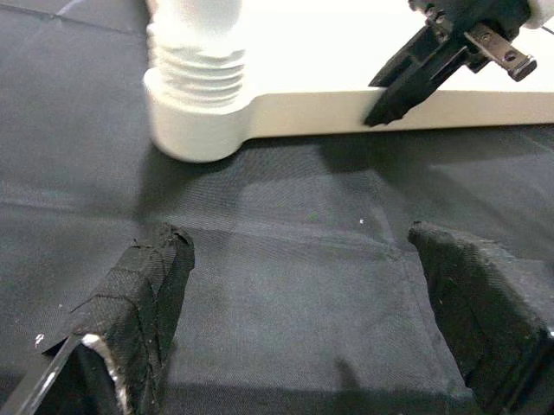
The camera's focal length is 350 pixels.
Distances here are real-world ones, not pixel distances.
> Determine the distance from the spot at pixel (200, 292) to the spot at pixel (502, 49). Tell me briefly.
Somewhere around 20.2 centimetres.
> Determine the distance from the spot at pixel (531, 305) to the spot at pixel (188, 165). Tell me briefly.
Somewhere around 17.9 centimetres.
> Determine the distance from the spot at pixel (238, 370) to the spot at pixel (249, 123). Tell me briefly.
Somewhere around 13.7 centimetres.
